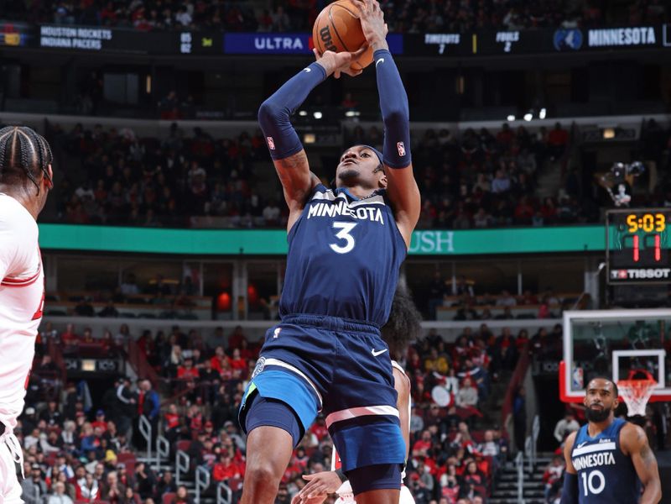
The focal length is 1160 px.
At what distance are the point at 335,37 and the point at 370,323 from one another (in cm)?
170

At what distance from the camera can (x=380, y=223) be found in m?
5.67

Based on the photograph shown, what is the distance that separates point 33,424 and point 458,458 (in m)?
7.68

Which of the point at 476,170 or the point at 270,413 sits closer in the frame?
the point at 270,413

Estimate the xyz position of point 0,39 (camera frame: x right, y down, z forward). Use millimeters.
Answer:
(-9454, -5975, 32625)

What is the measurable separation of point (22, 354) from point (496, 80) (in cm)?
3338

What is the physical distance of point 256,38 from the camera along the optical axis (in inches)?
1350

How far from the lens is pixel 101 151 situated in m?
32.8

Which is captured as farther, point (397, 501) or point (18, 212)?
point (397, 501)

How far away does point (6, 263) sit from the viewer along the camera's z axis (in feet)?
13.1

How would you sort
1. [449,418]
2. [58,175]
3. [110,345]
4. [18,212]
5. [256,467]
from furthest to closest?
[58,175]
[110,345]
[449,418]
[256,467]
[18,212]

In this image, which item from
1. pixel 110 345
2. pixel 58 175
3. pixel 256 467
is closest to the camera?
pixel 256 467

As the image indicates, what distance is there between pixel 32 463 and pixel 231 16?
19.6m

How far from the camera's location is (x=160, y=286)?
31.8m

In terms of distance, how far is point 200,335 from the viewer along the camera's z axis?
30281 millimetres

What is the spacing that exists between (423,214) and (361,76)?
251 inches

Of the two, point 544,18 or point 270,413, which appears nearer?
point 270,413

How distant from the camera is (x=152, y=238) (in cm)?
3177

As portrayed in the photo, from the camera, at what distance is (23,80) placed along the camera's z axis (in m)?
35.7

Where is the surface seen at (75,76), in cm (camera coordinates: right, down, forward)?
(-800, -537, 3550)

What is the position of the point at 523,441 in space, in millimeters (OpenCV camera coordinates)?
(3992, 4010, 24516)

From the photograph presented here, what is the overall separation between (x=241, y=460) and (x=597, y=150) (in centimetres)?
1818

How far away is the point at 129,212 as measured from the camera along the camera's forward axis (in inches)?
1254
